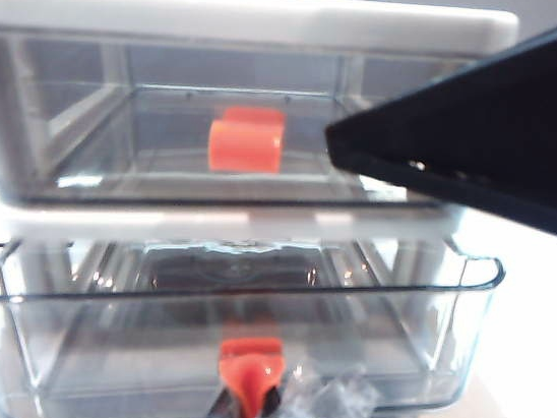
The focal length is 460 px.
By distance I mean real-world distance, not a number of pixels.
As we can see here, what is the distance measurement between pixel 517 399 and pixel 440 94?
32.8cm

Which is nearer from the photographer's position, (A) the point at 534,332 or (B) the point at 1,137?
(B) the point at 1,137

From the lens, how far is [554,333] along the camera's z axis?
1.369 feet

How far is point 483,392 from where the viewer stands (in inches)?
8.50

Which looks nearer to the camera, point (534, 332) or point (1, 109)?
point (1, 109)

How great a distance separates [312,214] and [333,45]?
44mm

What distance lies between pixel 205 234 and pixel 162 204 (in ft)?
0.04

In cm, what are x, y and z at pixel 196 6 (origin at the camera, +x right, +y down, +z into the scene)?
(-1.8, -4.5, 10.5)

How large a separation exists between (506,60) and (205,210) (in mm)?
78

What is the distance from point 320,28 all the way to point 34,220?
0.09m

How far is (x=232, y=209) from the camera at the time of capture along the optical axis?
125mm

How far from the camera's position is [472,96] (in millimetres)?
91

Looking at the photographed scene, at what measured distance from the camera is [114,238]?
0.12m

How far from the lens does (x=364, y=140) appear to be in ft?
0.36

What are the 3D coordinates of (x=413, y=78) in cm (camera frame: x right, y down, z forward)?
(3.7, -3.5, 12.5)

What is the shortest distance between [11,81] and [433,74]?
0.346 ft

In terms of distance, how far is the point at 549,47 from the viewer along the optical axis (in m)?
0.08

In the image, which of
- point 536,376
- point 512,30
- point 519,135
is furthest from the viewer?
point 536,376

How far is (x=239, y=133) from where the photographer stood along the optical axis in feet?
0.37

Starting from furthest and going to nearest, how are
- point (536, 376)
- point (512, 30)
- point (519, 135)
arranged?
1. point (536, 376)
2. point (512, 30)
3. point (519, 135)

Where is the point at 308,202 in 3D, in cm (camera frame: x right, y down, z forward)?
(0.8, -0.2, 12.8)

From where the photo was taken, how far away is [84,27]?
0.11 meters

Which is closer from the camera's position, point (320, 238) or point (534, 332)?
point (320, 238)
